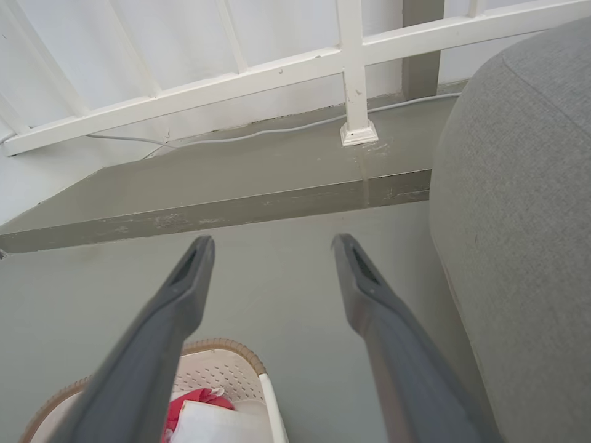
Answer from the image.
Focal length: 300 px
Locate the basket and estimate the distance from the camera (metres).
226,371, 0.329 meters

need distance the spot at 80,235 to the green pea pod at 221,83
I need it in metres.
I can't answer that: there isn't a green pea pod in the photo.

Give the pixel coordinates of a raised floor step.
214,205

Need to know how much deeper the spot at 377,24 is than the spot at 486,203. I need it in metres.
Depth difference is 0.480 meters.

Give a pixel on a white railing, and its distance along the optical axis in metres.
300,65, 0.537 meters

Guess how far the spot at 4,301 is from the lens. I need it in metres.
Depth: 0.624 meters.

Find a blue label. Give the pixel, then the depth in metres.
No blue label in view, so I can't say.

